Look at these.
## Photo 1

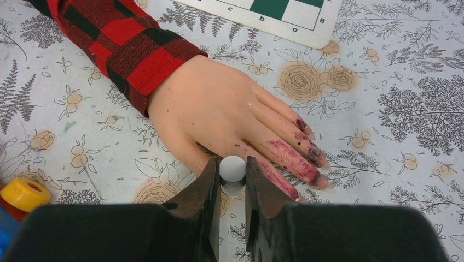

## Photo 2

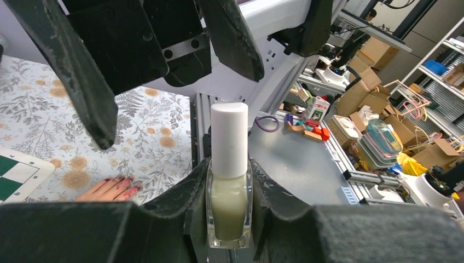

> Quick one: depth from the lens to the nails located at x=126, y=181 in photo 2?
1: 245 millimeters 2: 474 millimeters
2
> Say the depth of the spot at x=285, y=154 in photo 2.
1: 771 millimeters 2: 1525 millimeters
1
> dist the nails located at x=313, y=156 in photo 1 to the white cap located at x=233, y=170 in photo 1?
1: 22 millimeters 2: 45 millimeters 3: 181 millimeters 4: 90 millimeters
4
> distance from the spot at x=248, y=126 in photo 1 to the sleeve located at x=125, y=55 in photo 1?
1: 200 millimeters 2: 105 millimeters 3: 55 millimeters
2
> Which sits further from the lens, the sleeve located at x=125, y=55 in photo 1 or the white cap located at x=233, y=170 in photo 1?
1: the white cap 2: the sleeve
2
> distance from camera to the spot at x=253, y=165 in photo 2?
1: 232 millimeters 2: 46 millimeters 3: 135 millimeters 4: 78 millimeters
3
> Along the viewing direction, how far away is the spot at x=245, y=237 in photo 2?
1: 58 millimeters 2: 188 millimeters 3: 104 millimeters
3
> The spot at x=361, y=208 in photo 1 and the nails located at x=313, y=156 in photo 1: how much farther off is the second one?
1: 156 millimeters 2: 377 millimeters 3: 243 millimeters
1
